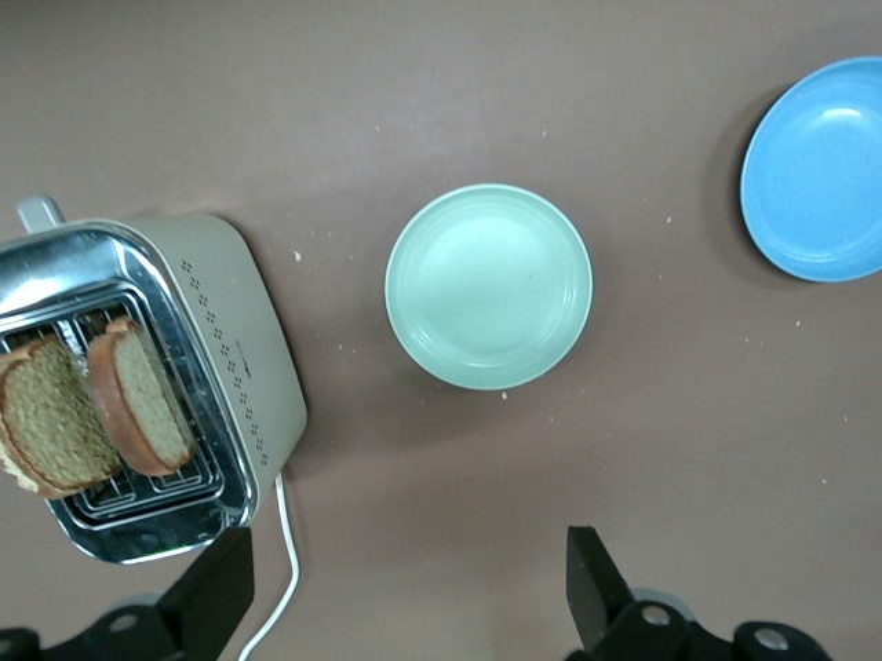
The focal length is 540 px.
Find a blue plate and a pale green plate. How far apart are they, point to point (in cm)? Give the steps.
Blue plate: pixel (820, 171), depth ~ 50.1 cm
Pale green plate: pixel (489, 285), depth ~ 53.1 cm
Offset across the image ~ 32.9 cm
Depth offset = 53.1 - 50.1 = 3.0 cm
Total distance = sqrt(offset across the image**2 + depth offset**2) = sqrt(32.9**2 + 3.0**2) = 33.0 cm
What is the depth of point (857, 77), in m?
0.478
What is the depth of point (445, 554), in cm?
61.7
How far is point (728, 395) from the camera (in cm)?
57.0
